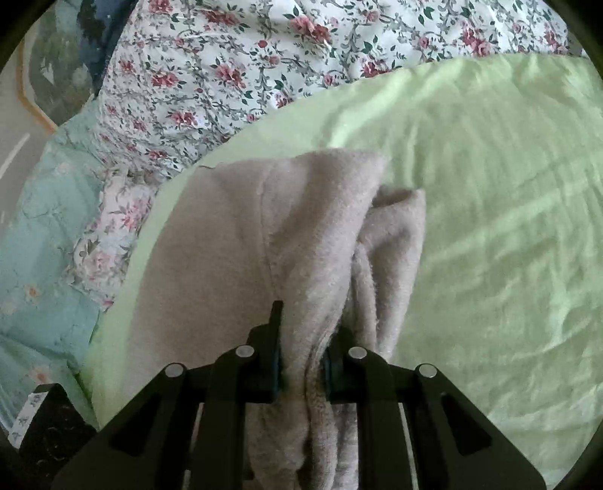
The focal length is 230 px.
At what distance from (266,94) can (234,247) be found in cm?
26.3

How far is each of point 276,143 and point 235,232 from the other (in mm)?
159

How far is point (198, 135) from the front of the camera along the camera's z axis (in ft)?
1.26

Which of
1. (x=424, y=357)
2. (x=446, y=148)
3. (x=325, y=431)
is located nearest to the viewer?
(x=325, y=431)

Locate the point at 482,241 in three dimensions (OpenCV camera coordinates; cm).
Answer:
(10.3, -0.4, 10.0)

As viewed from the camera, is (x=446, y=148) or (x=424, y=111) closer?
(x=446, y=148)

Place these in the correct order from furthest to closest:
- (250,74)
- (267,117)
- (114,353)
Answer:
(114,353)
(267,117)
(250,74)

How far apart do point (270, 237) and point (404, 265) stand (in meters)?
0.08

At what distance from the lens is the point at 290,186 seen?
140 millimetres

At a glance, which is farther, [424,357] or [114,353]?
[114,353]

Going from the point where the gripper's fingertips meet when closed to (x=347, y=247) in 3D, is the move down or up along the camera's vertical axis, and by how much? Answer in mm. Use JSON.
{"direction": "up", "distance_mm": 37}

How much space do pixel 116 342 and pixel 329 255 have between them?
0.55 m

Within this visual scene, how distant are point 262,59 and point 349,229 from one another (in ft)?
0.92

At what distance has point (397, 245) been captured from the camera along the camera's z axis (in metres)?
0.13

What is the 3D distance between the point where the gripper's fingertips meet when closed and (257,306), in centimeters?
2.6

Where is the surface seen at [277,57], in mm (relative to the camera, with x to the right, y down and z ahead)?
(-28, -248, 224)

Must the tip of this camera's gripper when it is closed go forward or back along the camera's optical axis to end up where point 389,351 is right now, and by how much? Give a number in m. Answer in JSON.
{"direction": "back", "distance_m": 0.023}

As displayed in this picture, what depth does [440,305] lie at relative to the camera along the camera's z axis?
106 mm

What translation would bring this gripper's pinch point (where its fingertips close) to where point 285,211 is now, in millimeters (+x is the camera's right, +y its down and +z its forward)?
(-9, -58, 6)

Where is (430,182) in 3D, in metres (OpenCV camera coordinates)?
(0.090, -0.045, 0.135)

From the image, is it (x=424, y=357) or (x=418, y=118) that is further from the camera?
(x=418, y=118)

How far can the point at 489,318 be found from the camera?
0.272 feet

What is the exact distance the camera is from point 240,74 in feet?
0.84

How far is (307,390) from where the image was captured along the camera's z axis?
0.08m

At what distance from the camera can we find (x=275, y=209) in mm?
139

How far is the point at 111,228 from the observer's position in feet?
1.60

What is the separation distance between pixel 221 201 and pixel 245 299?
0.276 ft
